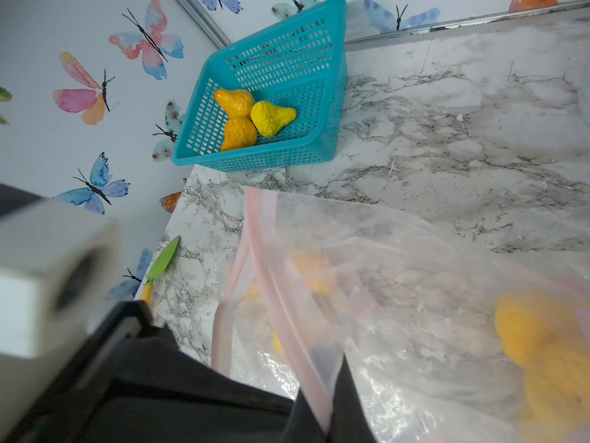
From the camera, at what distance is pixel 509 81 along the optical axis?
0.309 m

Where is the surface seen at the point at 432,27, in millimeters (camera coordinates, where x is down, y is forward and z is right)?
(-320, 413, 245)

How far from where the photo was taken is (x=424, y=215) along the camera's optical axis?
0.321 meters

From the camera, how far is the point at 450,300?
27.4 cm

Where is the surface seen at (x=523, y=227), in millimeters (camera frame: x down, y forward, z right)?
(6, 258, 262)

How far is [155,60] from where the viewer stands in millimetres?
611

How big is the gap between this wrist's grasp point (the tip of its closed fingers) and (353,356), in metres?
0.240

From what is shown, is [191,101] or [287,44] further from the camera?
[191,101]

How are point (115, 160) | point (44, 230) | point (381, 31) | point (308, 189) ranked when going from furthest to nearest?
point (115, 160) > point (381, 31) > point (308, 189) > point (44, 230)

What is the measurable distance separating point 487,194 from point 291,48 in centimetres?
42.4

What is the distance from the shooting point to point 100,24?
0.531m

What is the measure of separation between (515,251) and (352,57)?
427 mm

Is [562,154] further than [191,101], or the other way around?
[191,101]

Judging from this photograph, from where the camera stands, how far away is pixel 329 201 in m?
0.406

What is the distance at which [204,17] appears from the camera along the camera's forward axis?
0.636 m

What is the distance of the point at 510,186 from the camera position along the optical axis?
0.275 m

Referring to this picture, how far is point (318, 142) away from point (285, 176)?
0.136 metres

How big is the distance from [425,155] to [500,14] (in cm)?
24.1

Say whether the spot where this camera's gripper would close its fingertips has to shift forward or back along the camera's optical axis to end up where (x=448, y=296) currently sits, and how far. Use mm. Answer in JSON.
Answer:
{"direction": "forward", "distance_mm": 181}

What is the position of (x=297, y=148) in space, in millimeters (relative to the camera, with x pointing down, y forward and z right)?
(-104, 382, 6)

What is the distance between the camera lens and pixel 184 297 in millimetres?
532

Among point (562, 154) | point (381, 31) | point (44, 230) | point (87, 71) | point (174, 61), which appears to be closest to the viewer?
point (44, 230)

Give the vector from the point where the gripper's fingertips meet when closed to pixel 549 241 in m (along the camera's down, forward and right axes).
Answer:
(-0.030, 0.147, 0.267)

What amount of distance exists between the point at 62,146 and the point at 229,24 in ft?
1.463

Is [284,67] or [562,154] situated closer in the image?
[562,154]

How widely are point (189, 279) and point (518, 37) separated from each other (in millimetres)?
679

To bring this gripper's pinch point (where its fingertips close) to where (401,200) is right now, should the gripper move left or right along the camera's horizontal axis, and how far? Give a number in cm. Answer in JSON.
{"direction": "right", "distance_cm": 14.5}
